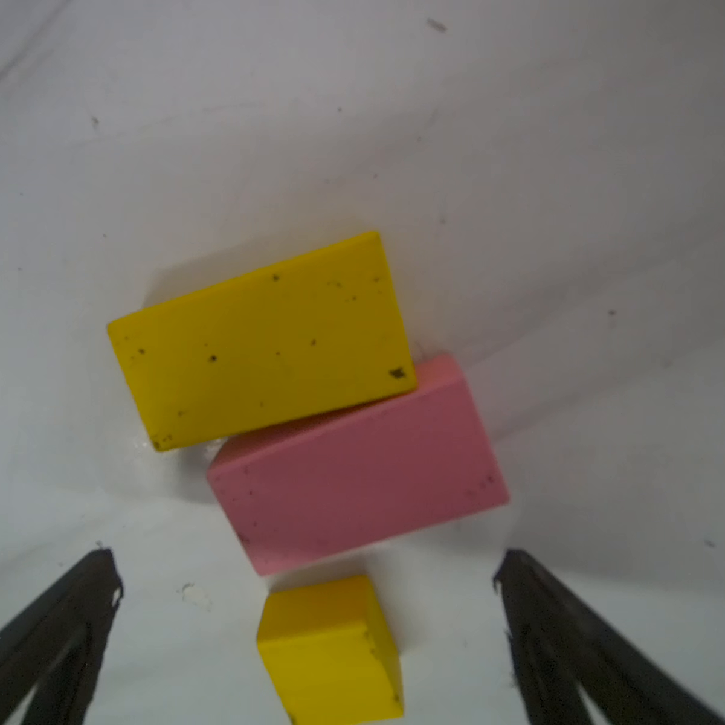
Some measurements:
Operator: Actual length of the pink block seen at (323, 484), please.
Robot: 2.3 in
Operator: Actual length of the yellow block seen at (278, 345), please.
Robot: 2.3 in
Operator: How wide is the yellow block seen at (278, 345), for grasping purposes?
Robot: 1.2 in
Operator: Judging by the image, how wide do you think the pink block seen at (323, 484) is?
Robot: 1.2 in
